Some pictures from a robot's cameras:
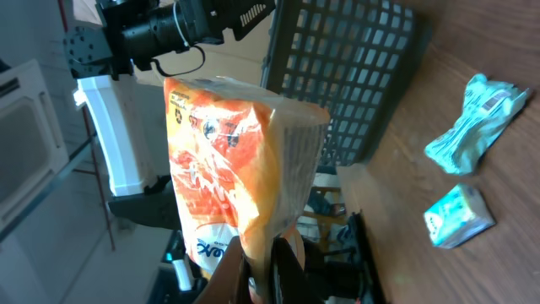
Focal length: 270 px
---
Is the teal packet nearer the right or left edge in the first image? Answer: right
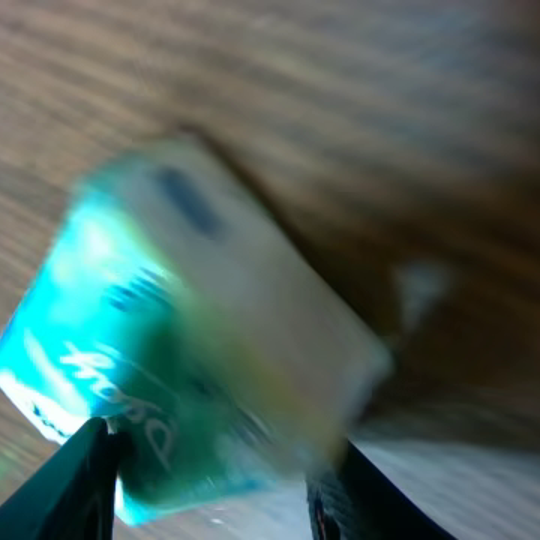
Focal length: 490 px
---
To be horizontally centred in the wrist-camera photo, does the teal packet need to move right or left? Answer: right
